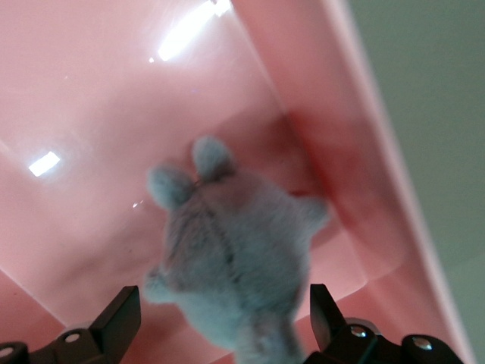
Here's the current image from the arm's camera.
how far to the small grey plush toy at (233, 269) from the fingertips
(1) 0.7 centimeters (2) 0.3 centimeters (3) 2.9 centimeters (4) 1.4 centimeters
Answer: 3
